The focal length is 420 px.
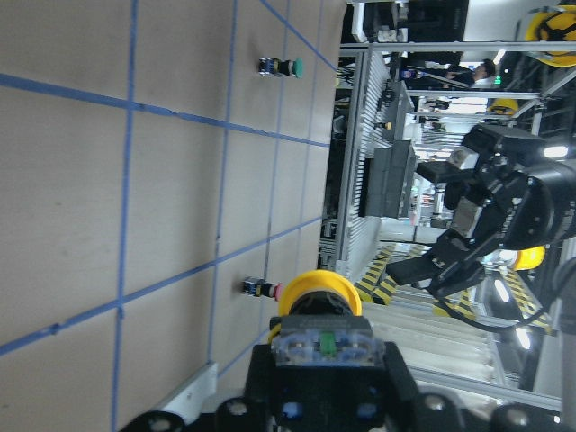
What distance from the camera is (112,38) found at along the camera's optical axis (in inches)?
17.93

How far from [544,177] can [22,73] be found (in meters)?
0.44

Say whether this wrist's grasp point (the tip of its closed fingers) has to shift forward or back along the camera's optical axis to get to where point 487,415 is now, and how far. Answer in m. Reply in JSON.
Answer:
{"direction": "back", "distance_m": 0.047}

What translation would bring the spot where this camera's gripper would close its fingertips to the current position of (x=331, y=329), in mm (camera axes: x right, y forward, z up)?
(2, -16, 19)

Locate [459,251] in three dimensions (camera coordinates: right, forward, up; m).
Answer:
(0.143, 0.354, -0.029)

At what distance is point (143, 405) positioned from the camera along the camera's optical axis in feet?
1.94

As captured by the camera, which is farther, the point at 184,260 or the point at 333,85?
the point at 333,85

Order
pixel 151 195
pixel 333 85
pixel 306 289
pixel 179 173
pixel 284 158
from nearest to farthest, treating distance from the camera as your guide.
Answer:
1. pixel 306 289
2. pixel 151 195
3. pixel 179 173
4. pixel 284 158
5. pixel 333 85

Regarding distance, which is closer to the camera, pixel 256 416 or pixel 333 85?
pixel 256 416

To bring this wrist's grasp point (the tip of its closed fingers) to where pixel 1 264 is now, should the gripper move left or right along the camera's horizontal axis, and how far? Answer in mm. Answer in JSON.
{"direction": "left", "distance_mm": 266}

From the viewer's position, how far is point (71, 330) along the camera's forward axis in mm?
450

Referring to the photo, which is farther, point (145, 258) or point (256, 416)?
point (145, 258)

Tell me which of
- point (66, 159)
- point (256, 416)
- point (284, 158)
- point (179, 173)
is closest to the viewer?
point (256, 416)

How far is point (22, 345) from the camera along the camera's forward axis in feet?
1.29

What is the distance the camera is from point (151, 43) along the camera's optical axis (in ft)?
1.70

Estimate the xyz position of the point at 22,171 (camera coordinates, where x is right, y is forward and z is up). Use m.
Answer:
(-0.241, 0.375, 0.042)

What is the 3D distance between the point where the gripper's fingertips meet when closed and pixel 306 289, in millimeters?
37

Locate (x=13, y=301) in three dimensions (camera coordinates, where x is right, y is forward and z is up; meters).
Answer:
(-0.254, 0.381, -0.076)

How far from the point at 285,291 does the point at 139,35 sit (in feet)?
1.41

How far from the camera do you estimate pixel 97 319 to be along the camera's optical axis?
485 mm

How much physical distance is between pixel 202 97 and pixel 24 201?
329 millimetres

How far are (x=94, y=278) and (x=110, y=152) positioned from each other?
144 millimetres

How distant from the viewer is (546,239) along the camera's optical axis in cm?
32.9

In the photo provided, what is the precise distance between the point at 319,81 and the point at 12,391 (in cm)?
104.0

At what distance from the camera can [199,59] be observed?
619mm

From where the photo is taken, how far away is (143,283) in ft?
1.83

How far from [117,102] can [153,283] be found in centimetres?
24.6
